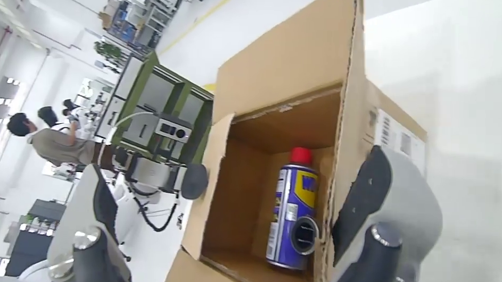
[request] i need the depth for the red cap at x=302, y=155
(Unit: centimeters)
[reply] 43.6
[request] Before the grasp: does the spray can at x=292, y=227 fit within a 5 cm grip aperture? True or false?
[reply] false
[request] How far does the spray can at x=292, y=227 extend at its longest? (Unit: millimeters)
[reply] 194
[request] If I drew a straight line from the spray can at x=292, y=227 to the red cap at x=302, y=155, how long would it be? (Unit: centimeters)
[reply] 12.3
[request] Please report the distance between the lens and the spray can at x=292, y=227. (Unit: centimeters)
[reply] 38.8
